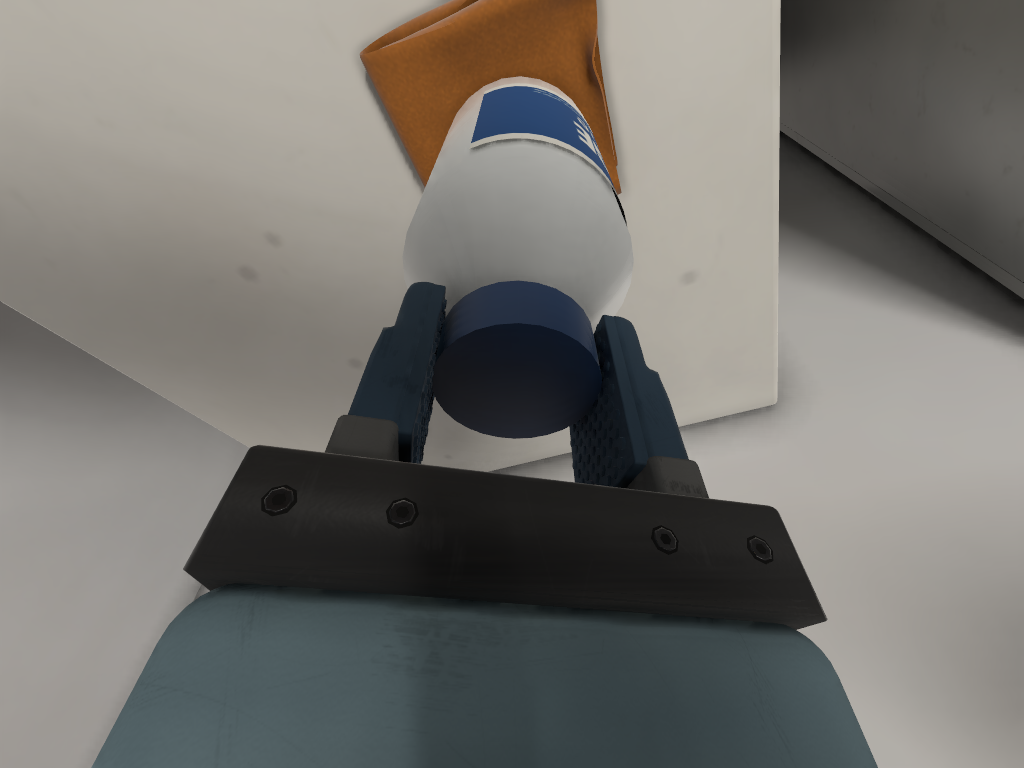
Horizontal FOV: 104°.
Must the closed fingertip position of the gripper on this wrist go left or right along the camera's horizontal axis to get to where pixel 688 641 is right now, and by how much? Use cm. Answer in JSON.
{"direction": "right", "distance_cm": 2.5}

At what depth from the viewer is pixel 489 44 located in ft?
0.656

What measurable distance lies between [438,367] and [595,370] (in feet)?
0.136

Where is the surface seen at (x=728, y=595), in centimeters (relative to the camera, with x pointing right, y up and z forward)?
(3.4, -3.3, 6.2)

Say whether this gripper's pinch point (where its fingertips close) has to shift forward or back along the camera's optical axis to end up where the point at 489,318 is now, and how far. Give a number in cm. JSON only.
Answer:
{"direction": "back", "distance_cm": 3.5}

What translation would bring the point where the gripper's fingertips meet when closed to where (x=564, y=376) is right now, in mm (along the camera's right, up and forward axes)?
(13, -11, -25)

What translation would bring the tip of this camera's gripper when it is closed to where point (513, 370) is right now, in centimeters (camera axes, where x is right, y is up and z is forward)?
(0.0, -0.9, -2.6)

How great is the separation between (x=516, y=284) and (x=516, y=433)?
47mm

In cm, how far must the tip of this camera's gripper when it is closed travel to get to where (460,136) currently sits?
8.7

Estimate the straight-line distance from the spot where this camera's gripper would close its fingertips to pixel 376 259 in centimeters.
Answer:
21.7

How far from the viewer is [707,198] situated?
26.4 centimetres

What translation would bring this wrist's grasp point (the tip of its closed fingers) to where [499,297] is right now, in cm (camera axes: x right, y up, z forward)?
(-0.4, 0.9, -3.0)

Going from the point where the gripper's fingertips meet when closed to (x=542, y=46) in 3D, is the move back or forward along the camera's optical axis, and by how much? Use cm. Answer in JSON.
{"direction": "forward", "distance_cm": 7.3}

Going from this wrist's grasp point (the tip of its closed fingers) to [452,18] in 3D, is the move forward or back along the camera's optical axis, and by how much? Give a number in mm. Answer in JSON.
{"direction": "forward", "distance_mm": 59}

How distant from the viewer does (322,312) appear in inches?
13.40

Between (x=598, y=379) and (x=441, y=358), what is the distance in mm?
42

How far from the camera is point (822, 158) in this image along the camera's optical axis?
618 mm

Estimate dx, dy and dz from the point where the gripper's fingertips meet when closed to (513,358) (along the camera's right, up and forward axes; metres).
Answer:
(0.000, -0.006, -0.029)

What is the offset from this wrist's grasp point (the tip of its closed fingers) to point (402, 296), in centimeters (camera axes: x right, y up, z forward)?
(-9.1, 6.0, 19.6)

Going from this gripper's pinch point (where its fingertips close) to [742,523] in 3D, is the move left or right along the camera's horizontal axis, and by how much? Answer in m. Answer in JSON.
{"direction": "right", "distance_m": 0.041}
